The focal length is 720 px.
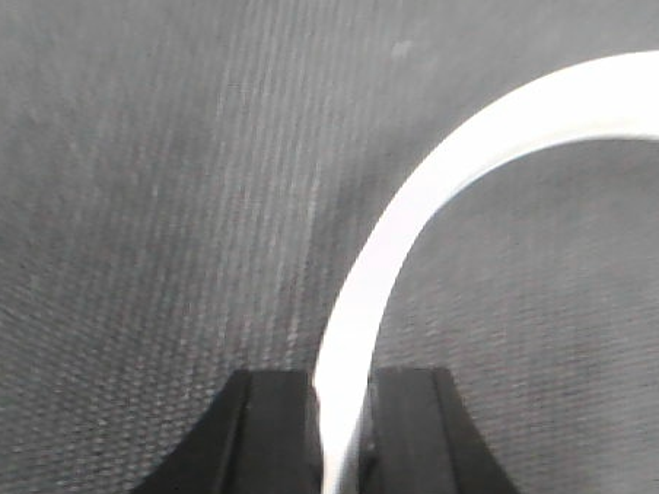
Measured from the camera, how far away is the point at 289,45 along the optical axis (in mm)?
182

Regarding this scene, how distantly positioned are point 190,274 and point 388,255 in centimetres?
5.2

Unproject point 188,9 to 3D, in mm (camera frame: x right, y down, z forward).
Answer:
(-36, -61, 182)

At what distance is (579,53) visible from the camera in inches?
7.51

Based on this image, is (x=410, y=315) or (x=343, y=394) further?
(x=410, y=315)

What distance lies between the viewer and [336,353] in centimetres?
11.6

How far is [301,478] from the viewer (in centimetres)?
8.6

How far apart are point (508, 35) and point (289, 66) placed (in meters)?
0.06

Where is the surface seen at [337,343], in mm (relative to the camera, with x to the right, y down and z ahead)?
(1, 16, 117)

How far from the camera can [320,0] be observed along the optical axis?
0.612 feet

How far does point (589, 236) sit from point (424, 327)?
0.05m

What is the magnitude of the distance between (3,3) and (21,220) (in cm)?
5.8

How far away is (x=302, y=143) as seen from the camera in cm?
17.5

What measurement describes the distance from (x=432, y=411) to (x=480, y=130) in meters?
0.07

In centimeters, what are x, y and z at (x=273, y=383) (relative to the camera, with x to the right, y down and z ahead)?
(-0.8, 1.9, 10.4)

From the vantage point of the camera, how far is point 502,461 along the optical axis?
6.31 inches

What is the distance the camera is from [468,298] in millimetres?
169

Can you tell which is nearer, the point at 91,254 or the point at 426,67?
the point at 91,254

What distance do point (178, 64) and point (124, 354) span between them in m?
0.07

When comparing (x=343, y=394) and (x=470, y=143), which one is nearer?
(x=343, y=394)

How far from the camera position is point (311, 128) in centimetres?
17.6

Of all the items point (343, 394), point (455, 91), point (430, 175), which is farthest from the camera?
point (455, 91)

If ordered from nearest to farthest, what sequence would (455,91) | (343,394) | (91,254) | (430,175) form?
(343,394) < (430,175) < (91,254) < (455,91)
